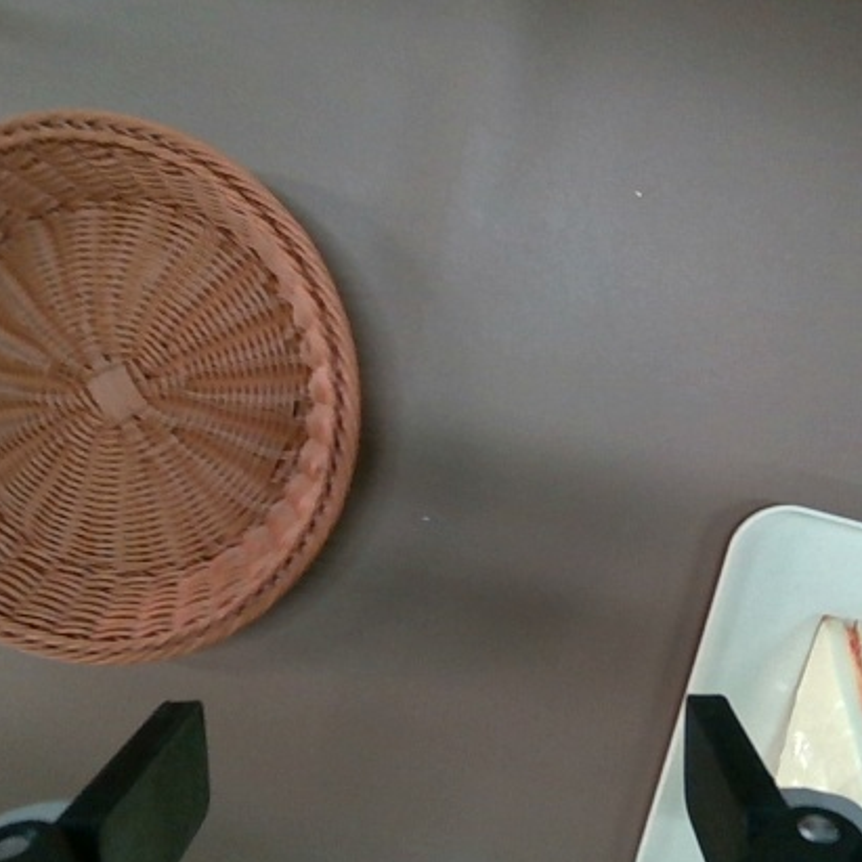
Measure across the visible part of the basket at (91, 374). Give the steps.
Physical size ≈ 29.0 cm
Edges: (92, 114), (92, 661)
Apparent size = 661 - 114 = 547 px
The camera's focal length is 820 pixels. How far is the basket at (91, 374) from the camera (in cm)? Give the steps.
Distance from the camera = focal length · physical size / apparent size = 820 · 29.0 / 547 = 43.5 cm
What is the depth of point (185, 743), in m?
0.14
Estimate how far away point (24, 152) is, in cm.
42.2
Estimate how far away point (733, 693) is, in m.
0.48
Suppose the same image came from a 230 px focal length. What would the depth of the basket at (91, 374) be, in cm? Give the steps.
Distance from the camera = focal length · physical size / apparent size = 230 · 29.0 / 547 = 12.2 cm
